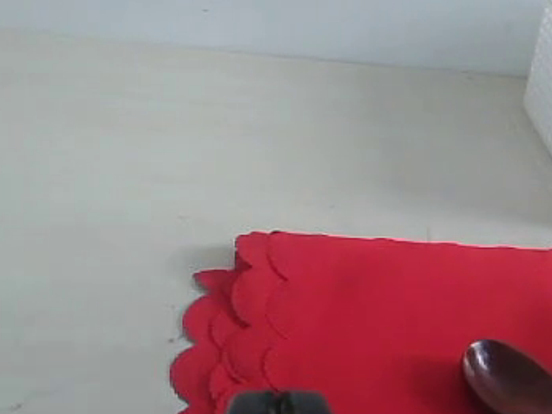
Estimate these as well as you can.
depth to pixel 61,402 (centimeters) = 33.5
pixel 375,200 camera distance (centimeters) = 50.0
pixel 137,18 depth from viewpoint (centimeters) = 66.2
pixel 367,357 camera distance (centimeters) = 37.0
